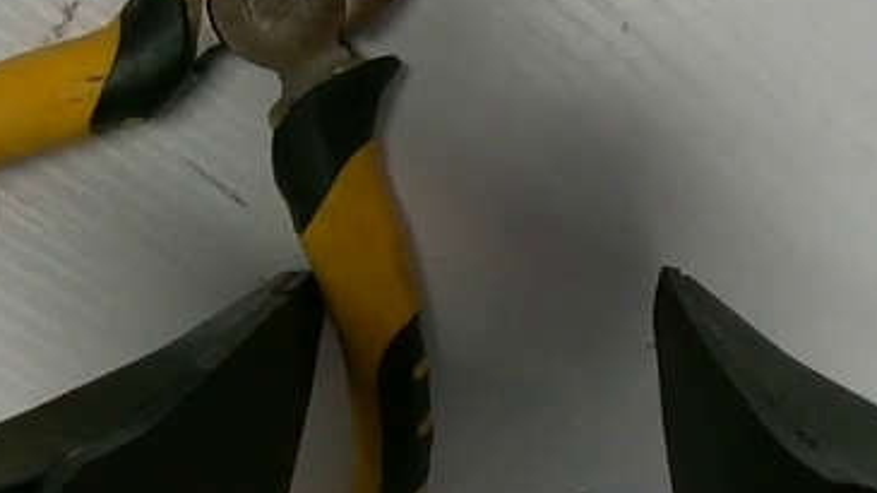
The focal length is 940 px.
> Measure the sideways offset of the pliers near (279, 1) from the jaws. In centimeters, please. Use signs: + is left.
+2.7
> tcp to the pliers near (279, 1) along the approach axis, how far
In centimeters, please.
2.0
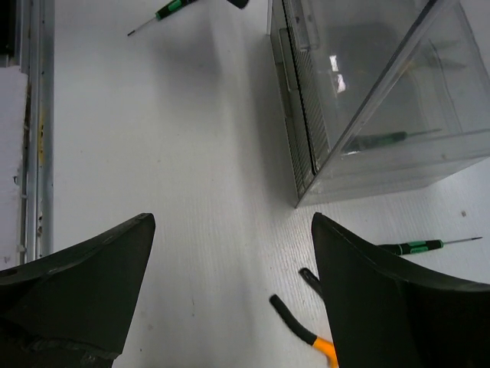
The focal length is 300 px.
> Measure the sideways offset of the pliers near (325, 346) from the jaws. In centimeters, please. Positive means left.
-8.9
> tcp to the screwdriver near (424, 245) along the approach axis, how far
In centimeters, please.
7.9
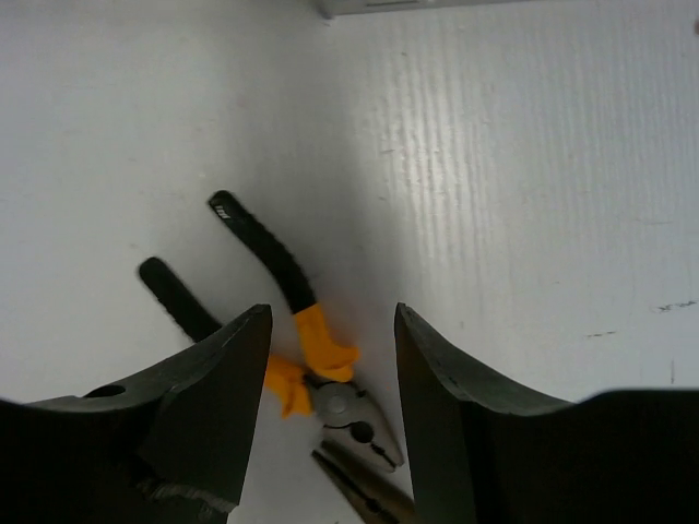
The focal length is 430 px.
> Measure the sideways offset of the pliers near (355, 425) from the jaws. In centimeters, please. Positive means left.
-0.9
